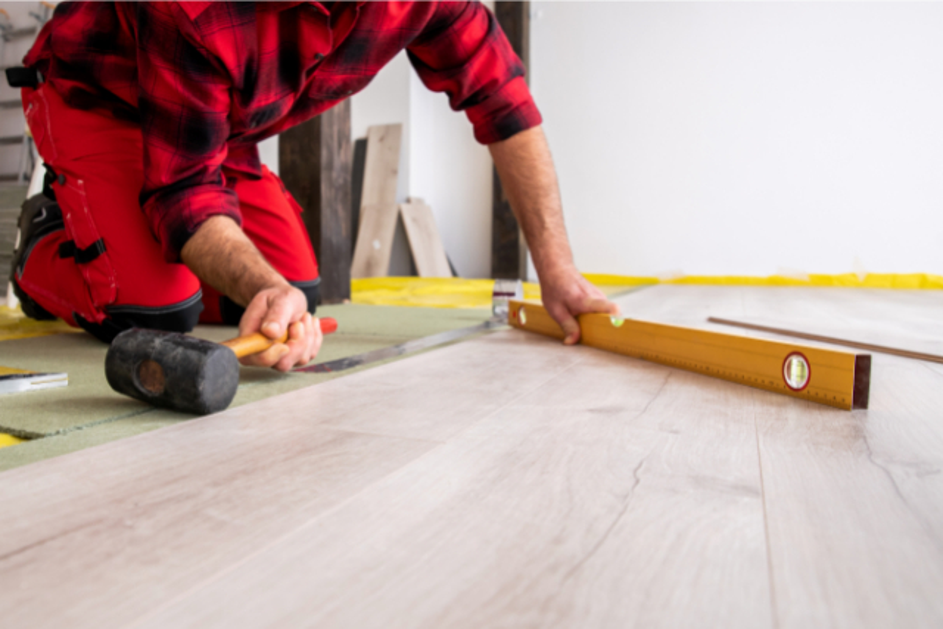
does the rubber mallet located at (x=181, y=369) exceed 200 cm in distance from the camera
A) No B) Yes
A)

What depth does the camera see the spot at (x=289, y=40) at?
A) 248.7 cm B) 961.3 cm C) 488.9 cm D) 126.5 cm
D)

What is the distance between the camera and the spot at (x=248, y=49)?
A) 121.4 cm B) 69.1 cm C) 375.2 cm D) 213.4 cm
A)

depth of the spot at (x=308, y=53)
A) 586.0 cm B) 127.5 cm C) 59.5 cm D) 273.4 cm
B)

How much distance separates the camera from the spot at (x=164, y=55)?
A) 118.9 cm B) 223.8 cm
A)

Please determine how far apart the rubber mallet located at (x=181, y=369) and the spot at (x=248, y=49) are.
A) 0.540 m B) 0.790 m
A)

